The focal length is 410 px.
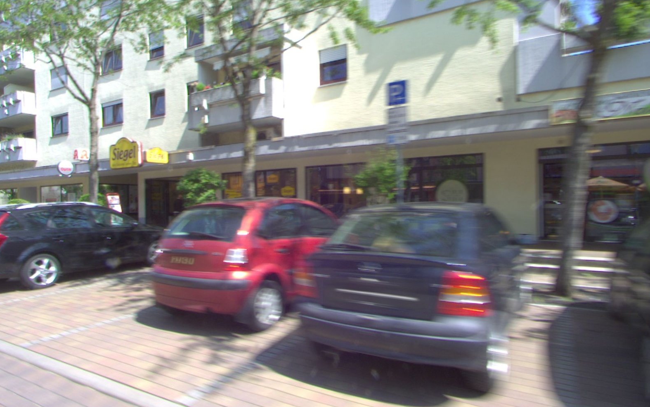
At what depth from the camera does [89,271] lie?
905cm

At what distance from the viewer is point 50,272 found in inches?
294

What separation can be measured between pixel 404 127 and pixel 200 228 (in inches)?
165

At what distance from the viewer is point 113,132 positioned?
20.9 metres

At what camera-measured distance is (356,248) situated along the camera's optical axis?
3260 mm

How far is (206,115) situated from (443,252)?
13.4 meters

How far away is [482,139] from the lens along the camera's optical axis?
10.8 m

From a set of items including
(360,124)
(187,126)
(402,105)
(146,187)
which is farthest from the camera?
(146,187)

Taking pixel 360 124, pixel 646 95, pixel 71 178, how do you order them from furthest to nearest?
pixel 71 178
pixel 360 124
pixel 646 95

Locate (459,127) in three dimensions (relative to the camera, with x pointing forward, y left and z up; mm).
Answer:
(9965, -3276, 1788)

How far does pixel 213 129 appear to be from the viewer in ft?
51.9

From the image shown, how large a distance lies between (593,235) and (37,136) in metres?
32.2

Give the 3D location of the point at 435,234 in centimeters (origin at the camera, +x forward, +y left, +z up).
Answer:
(354, -96, -26)

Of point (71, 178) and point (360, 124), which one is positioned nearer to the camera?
point (360, 124)

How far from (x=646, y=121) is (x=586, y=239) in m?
3.10

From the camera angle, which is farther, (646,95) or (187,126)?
(187,126)

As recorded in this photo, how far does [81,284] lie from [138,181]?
1853 centimetres

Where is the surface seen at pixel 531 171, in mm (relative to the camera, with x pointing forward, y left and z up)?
(11051, -5586, 841)

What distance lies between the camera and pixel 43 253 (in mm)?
7462

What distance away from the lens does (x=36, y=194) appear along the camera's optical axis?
88.1 feet

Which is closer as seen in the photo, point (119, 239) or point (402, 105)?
point (402, 105)

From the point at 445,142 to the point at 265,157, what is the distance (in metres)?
6.18

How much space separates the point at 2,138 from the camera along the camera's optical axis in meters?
28.4
